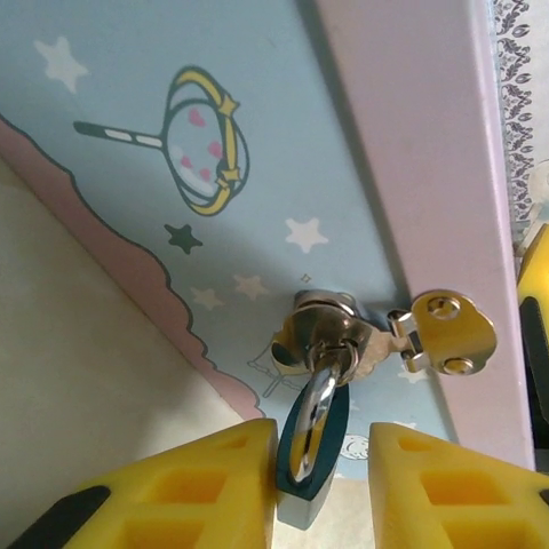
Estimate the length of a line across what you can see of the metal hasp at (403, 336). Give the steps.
True span ≈ 3.8 cm
Endpoints: (275, 336), (495, 336)
Span in the image = 495 − 275 = 220 px
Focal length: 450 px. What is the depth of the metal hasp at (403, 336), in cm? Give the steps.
Distance from the camera = focal length × true span / span in the image = 450 × 3.8 / 220 = 7.8 cm
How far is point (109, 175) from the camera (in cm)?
7.0
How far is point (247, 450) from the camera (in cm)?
7.7
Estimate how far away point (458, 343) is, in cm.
7.4
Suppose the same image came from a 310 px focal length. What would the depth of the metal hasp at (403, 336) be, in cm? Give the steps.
Distance from the camera = focal length × true span / span in the image = 310 × 3.8 / 220 = 5.4 cm
